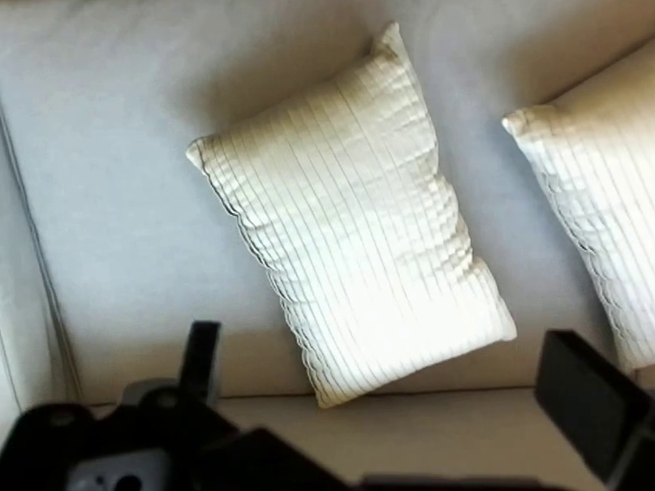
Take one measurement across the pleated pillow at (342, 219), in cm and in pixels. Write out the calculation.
Actual span ≈ 37.3 cm
Opposite edges: (294, 97), (404, 376)
Apparent span = √((404 - 294)² + (376 - 97)²) = 300 px
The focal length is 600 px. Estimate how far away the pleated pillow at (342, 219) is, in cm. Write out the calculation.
Distance from the camera = focal length × actual span / apparent span = 600 × 37.3 / 300 = 74.6 cm
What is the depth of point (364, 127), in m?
0.667
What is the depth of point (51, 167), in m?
0.809
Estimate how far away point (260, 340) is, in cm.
88.6
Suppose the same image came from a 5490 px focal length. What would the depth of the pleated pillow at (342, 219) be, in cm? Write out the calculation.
Distance from the camera = focal length × actual span / apparent span = 5490 × 37.3 / 300 = 682.6 cm
